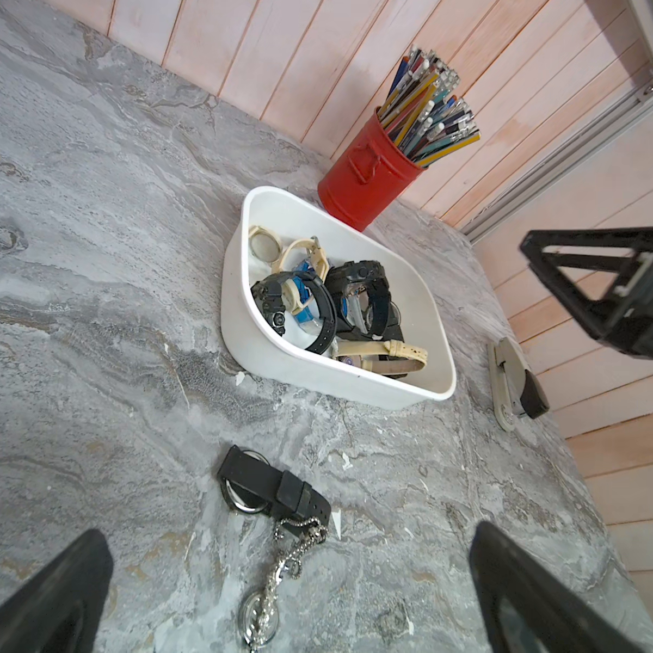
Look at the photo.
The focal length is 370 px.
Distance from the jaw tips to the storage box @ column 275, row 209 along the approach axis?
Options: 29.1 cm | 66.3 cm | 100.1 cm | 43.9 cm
29.1 cm
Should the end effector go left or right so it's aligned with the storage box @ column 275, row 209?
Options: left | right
left
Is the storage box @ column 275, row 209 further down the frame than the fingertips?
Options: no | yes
no
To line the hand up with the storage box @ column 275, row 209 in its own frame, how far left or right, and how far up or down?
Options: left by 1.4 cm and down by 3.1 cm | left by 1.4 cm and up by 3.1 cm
left by 1.4 cm and up by 3.1 cm
